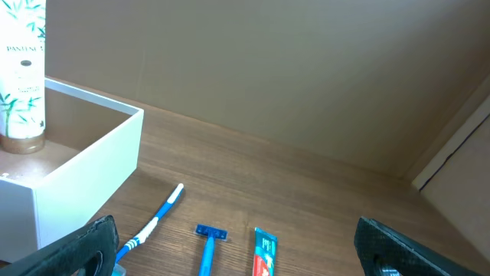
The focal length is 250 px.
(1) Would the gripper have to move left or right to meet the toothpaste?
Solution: right
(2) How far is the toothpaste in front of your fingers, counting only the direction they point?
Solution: 0.17 meters.
